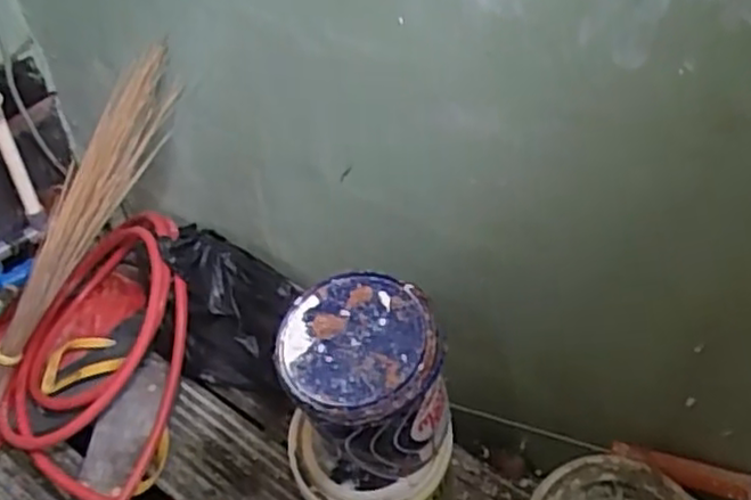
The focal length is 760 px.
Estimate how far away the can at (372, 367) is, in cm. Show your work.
Edge pixels: (362, 271), (362, 488)
Actual span ≈ 22.2 cm
Span in pixels = 488 − 271 = 217 px
Distance = focal length × actual span ÷ span in pixels = 760 × 22.2 ÷ 217 = 77.8 cm
